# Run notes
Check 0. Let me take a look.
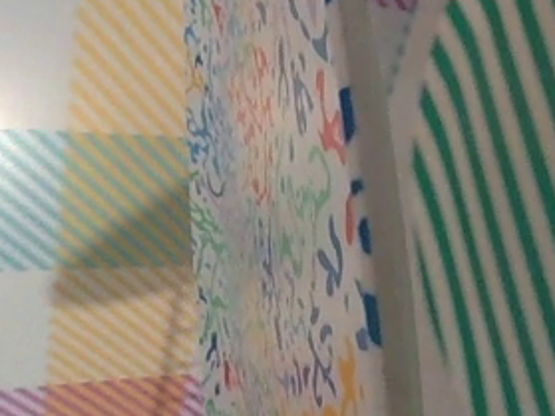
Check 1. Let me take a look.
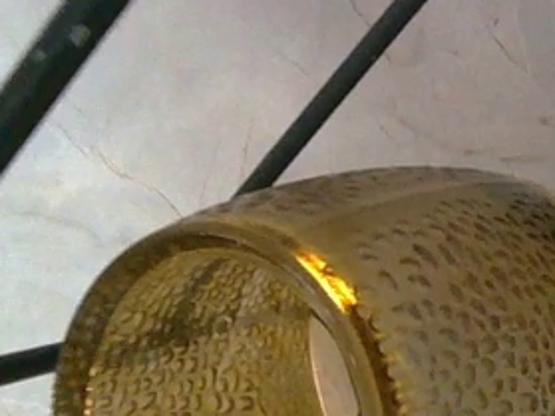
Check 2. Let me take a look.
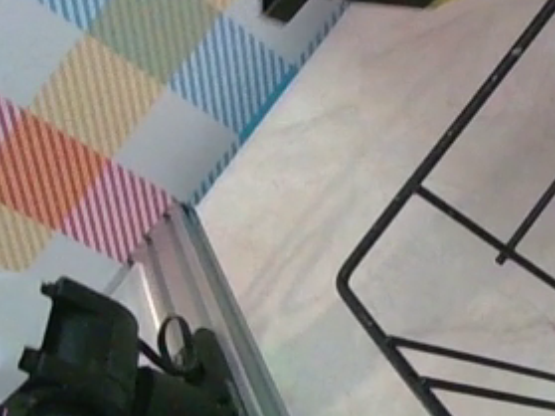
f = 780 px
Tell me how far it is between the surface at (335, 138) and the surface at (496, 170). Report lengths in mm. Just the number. 189
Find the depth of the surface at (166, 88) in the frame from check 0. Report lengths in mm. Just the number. 420
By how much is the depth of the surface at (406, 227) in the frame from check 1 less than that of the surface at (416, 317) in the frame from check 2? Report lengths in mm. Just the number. 334
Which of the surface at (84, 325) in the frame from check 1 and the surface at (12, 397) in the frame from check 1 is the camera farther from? surface at (12, 397) in the frame from check 1
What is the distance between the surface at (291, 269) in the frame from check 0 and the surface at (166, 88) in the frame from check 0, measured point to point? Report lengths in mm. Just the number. 288
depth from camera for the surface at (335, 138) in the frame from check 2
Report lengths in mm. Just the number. 608
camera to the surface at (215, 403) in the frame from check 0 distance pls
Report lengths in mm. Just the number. 273
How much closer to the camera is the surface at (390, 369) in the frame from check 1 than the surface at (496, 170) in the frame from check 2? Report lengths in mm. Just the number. 359
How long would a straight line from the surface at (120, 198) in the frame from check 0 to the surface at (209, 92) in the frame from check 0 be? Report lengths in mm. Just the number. 222
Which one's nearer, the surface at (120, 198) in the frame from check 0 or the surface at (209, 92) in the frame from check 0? surface at (209, 92) in the frame from check 0
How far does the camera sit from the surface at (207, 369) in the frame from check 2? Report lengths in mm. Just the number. 567
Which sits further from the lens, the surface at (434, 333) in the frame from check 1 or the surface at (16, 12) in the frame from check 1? surface at (16, 12) in the frame from check 1
